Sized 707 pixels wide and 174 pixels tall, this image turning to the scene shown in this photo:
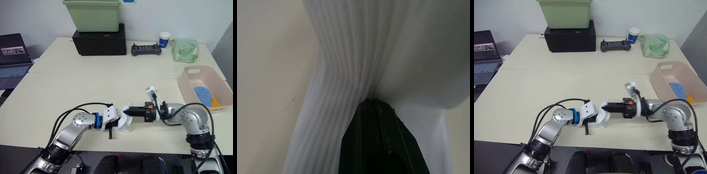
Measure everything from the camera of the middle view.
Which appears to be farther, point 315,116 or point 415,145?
point 315,116

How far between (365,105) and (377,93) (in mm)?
14

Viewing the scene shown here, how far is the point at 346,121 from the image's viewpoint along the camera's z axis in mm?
84

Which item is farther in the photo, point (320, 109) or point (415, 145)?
point (320, 109)

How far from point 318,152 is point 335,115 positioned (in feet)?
0.066

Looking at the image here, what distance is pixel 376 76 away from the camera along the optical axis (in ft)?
0.263

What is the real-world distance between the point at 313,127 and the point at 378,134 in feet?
0.124

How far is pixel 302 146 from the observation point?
0.260 ft

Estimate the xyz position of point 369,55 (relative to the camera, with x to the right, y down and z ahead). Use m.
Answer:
(0.008, -0.015, 0.076)

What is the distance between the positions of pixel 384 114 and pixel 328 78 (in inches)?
1.45

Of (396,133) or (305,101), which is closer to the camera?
(396,133)

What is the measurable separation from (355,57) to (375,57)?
0.010m

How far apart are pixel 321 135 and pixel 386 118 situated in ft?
0.117

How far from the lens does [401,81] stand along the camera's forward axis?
8.3 cm

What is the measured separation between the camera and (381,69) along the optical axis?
79mm

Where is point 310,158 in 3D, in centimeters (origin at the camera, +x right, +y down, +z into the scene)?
(-2.1, 3.5, 7.7)

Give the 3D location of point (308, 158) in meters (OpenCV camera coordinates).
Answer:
(-0.022, 0.035, 0.077)

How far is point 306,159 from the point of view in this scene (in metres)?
0.077

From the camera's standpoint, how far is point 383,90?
0.083m

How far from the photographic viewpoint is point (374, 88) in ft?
0.269

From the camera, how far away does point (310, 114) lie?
0.281ft
